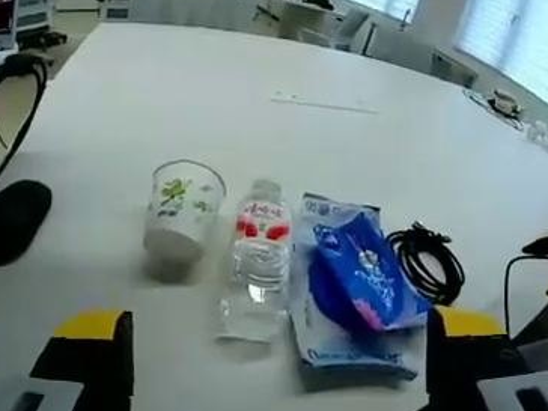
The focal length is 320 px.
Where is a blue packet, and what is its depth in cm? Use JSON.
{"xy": [353, 282], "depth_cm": 26.7}
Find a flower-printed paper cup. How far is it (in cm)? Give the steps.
Pixel: (184, 211)
Opposite edges: (148, 211), (214, 221)
Apparent span = sqrt((214 - 148)^2 + (221 - 211)^2) = 67 px
Real span: about 5.6 cm
Distance = focal length * real span / apparent span = 320 * 5.6 / 67 = 26.7 cm
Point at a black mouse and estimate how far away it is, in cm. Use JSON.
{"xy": [15, 220], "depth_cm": 21.7}
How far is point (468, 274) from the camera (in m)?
0.349
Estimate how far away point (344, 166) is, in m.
0.484
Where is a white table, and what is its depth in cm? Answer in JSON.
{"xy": [241, 103], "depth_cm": 57.7}
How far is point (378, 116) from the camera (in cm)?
71.4
